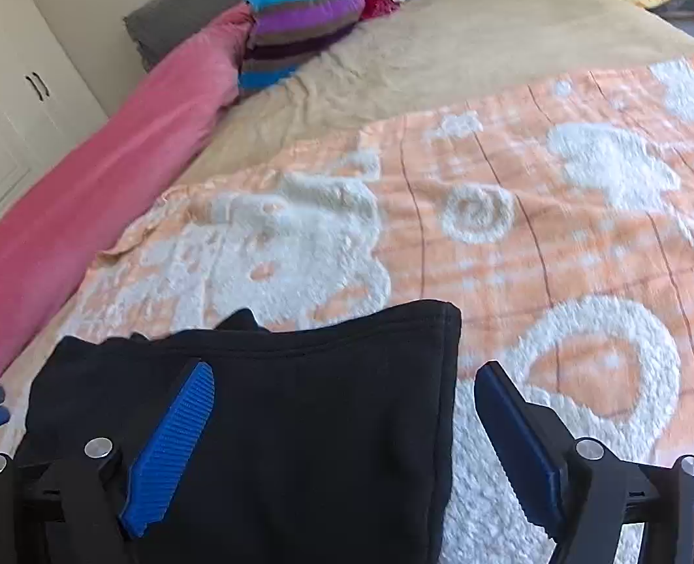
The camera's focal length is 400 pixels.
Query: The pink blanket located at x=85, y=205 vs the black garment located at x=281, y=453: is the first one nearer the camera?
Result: no
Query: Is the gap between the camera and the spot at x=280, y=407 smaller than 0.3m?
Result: yes
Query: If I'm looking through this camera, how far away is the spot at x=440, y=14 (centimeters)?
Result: 85.1cm
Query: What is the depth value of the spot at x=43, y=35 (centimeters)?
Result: 177.8cm
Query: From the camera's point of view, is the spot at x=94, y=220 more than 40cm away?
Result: yes
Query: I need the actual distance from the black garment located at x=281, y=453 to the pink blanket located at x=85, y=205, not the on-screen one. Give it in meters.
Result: 0.646m
